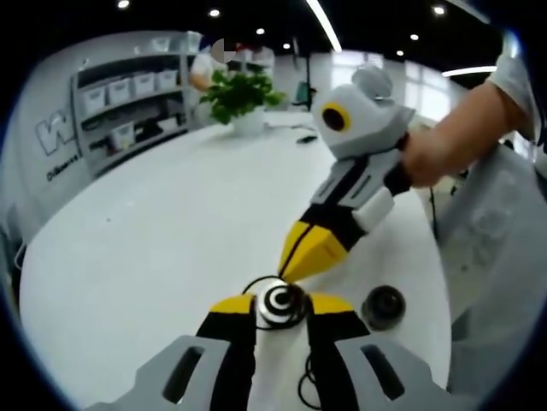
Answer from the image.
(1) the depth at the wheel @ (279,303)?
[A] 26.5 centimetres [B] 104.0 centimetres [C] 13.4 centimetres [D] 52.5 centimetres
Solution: [C]
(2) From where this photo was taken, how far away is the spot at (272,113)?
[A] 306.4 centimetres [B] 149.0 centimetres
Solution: [B]
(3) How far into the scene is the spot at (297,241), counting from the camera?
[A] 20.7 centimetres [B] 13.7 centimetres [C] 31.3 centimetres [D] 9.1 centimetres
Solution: [B]
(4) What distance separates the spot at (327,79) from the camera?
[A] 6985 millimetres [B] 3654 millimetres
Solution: [B]
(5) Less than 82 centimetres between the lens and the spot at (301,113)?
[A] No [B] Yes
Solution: [A]
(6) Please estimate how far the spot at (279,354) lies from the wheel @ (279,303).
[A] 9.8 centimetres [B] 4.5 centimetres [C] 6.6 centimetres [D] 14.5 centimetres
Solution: [B]
